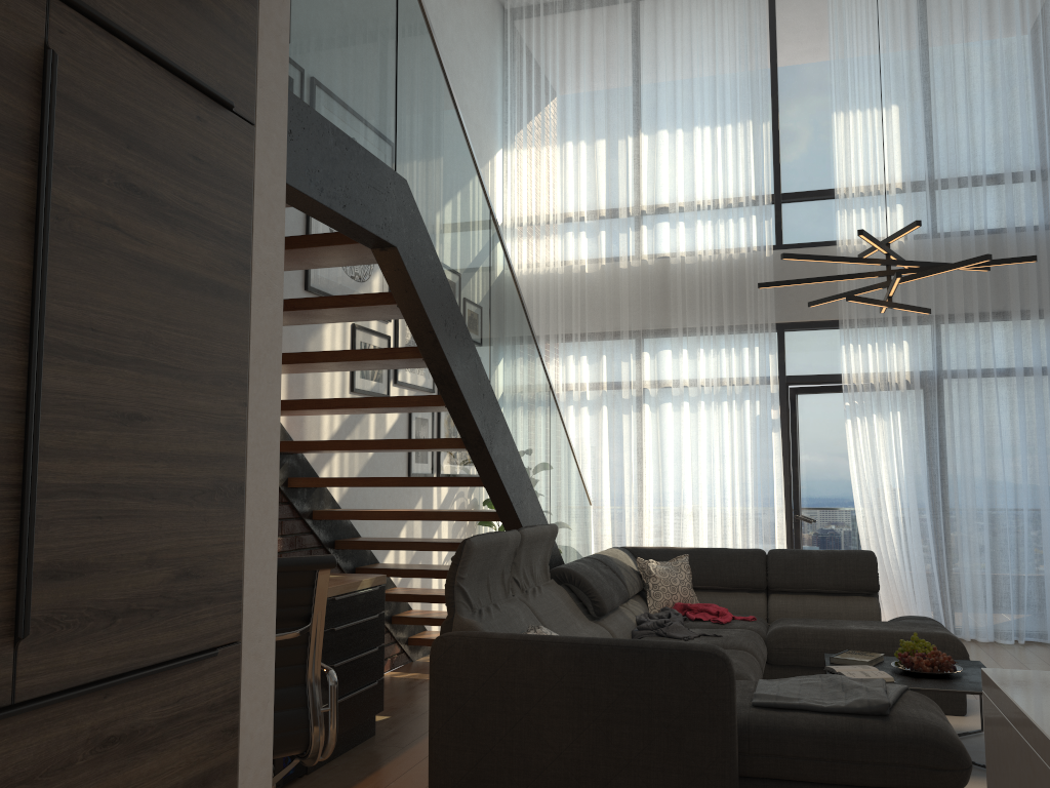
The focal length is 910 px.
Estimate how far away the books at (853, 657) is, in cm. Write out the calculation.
Endpoints: (830, 657), (884, 657)
Physical size ≈ 25.3 cm
Size in pixels = 884 - 830 = 54 px
Distance = focal length * physical size / size in pixels = 910 * 25.3 / 54 = 426.4 cm
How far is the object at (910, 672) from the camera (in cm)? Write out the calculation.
Endpoints: (891, 666), (962, 670)
Physical size ≈ 31.9 cm
Size in pixels = sqrt((962 - 891)^2 + (670 - 666)^2) = 71 px
Distance = focal length * physical size / size in pixels = 910 * 31.9 / 71 = 408.9 cm
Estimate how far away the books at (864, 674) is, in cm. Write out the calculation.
Endpoints: (825, 668), (892, 676)
Physical size ≈ 29.5 cm
Size in pixels = sqrt((892 - 825)^2 + (676 - 668)^2) = 67 px
Distance = focal length * physical size / size in pixels = 910 * 29.5 / 67 = 400.7 cm
